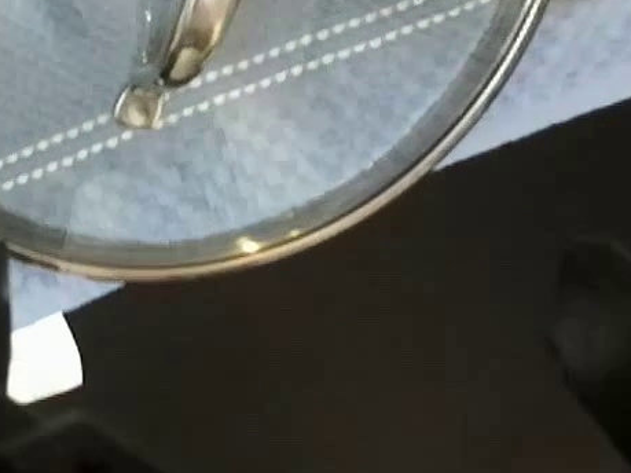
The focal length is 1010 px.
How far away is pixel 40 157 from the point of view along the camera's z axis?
1.108ft

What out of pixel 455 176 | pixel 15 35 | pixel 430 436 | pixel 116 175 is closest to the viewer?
pixel 15 35

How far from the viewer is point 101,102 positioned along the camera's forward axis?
33.5cm

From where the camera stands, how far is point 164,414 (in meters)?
0.415

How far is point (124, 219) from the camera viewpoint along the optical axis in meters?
0.359

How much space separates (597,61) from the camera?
1.249 ft

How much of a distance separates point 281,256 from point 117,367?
0.270 ft

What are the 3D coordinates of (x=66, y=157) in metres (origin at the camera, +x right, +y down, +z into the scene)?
(-0.086, -0.027, 0.341)

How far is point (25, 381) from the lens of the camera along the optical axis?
387 millimetres

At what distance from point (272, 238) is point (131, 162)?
0.197ft

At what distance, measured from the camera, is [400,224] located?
1.317 feet

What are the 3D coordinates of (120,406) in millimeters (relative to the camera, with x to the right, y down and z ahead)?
(-79, 69, 406)

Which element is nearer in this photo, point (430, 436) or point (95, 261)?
point (95, 261)

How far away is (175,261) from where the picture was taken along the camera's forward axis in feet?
1.196

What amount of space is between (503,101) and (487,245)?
0.065 m

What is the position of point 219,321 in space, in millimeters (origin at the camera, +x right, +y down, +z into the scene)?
(-38, 33, 400)

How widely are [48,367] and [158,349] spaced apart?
0.144ft

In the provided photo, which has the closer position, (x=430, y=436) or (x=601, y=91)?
(x=601, y=91)

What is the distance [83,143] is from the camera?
34.0 centimetres

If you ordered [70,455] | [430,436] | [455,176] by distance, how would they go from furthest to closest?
[430,436] > [455,176] > [70,455]

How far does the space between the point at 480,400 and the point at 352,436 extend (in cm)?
5.6

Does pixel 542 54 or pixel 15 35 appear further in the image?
pixel 542 54

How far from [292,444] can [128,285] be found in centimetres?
11.0
